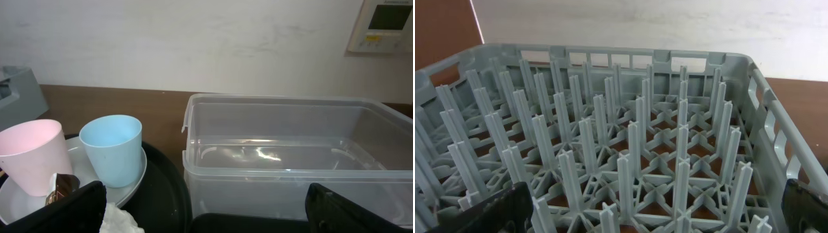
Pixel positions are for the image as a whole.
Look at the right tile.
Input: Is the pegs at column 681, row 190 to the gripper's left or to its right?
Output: Right!
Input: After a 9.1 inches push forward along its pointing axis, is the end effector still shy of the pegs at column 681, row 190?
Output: no
